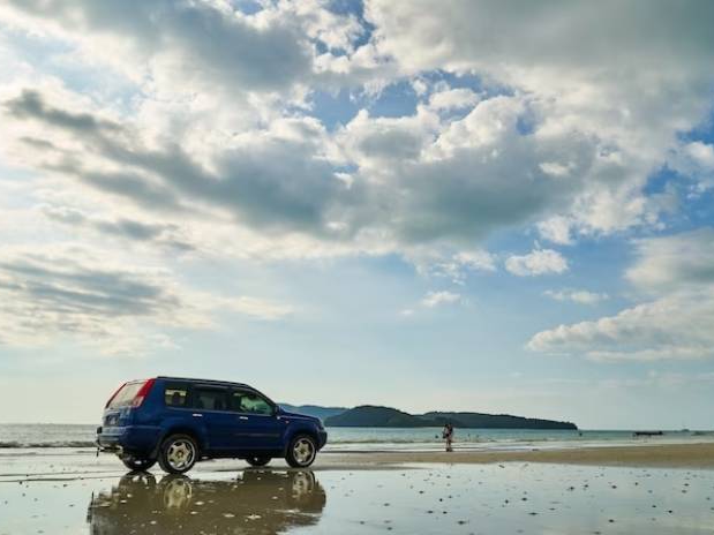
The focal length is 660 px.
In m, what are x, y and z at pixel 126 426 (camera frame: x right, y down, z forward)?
(-5.22, 3.60, 15.10)

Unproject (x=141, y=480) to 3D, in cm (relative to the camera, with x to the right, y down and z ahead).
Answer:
(-449, 445, 1389)

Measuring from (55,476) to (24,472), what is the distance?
1902mm

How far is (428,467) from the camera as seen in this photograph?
60.7 feet

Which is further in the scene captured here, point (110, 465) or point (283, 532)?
point (110, 465)

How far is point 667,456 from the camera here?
24503 millimetres

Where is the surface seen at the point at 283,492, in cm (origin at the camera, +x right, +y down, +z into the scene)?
(-128, 392, 1147)

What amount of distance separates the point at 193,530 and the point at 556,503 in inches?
224

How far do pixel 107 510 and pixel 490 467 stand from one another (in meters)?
12.1

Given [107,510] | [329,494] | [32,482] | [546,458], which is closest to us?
[107,510]

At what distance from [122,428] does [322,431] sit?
5.42 m

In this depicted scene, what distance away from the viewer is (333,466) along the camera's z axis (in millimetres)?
18493

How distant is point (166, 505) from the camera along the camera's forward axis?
967 cm

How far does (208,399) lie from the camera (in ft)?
53.2

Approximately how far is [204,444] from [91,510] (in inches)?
253

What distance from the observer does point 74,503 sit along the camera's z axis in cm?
1017

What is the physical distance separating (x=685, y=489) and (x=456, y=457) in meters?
12.8

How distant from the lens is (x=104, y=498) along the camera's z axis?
10690 millimetres

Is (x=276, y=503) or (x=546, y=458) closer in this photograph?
(x=276, y=503)

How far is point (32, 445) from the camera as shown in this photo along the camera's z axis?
3307cm

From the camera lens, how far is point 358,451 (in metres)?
29.9

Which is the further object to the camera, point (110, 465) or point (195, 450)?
point (110, 465)

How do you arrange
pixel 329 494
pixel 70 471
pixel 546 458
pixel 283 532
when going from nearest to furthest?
pixel 283 532, pixel 329 494, pixel 70 471, pixel 546 458
